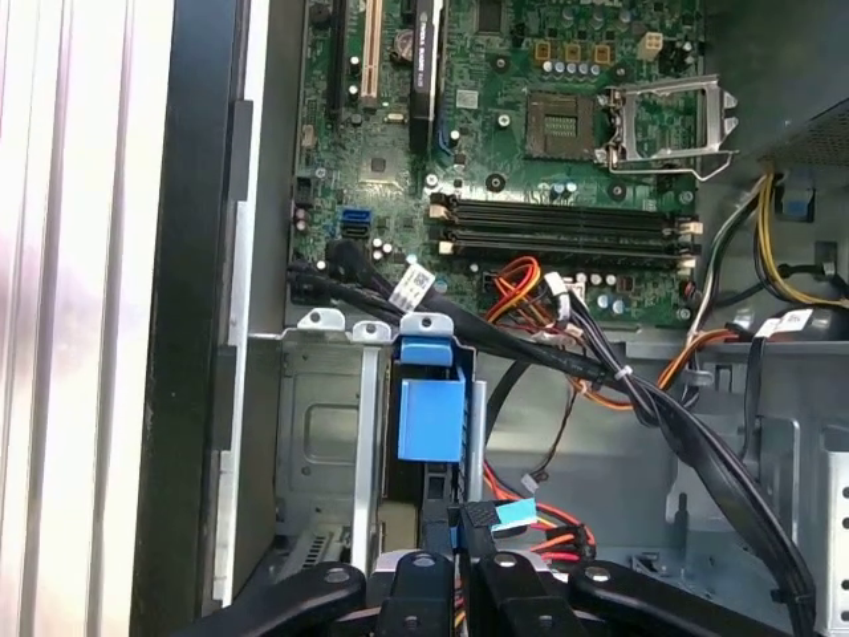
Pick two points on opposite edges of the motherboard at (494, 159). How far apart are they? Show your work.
Actual size ≈ 22.4 cm
Edge pixels: (297, 155), (672, 163)
Apparent size = √((672 − 297)² + (163 − 155)²) = 375 px
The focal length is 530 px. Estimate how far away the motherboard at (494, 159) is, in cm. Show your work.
Depth = focal length × actual size / apparent size = 530 × 22.4 / 375 = 31.7 cm
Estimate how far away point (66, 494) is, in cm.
32.1
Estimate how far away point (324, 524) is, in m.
0.317
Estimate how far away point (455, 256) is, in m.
0.301
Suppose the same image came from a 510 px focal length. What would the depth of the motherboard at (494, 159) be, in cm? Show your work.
Depth = focal length × actual size / apparent size = 510 × 22.4 / 375 = 30.5 cm
